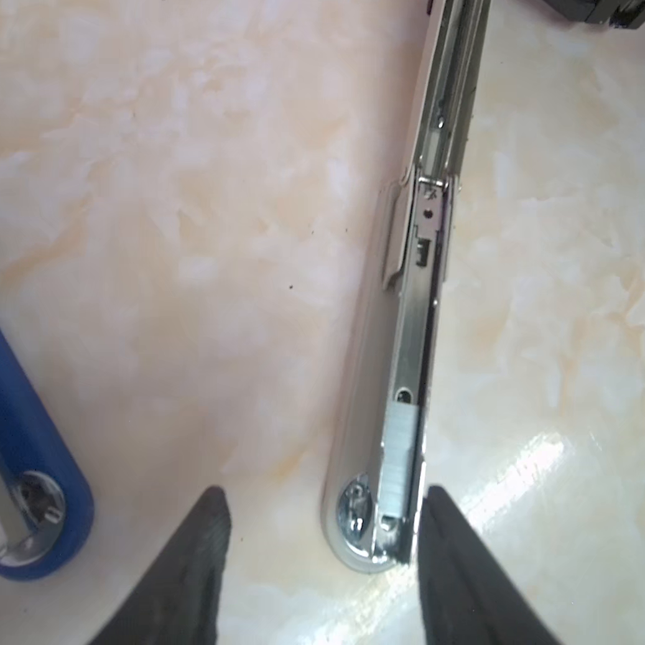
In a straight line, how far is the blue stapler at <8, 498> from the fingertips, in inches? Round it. ~4 in
